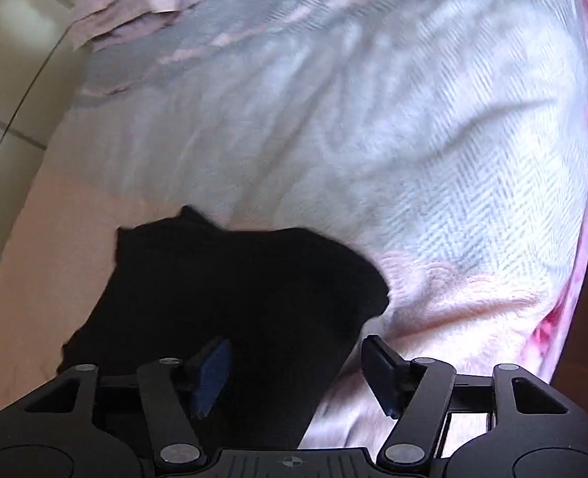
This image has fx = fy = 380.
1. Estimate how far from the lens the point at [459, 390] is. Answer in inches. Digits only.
3.3
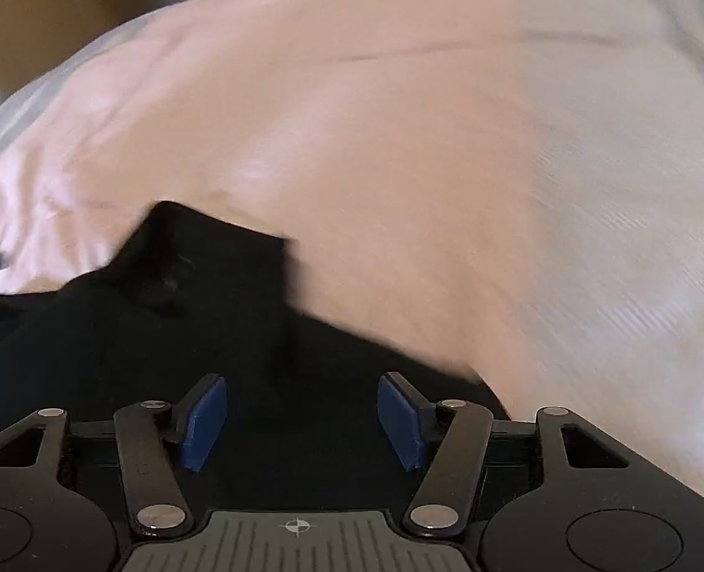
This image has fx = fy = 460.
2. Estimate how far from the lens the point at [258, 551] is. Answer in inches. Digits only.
2.0
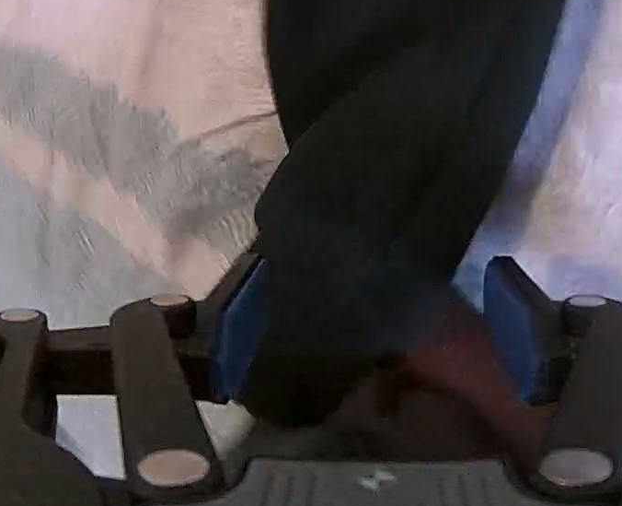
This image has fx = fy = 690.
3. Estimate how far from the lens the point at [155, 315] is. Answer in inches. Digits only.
4.2
